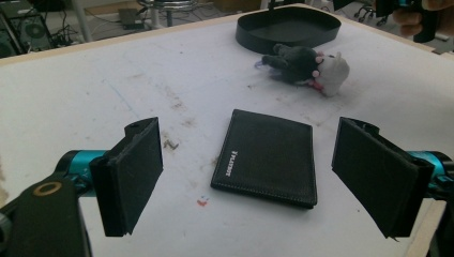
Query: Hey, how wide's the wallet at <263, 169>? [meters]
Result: 0.098 m wide.
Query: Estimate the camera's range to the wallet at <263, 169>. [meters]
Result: Roughly 0.235 m.
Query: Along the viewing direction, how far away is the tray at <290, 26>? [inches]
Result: Depth: 23.3 in.
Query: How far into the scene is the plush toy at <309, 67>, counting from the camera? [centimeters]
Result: I'd say 35.9 cm.
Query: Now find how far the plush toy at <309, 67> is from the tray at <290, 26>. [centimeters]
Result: Roughly 29.0 cm.
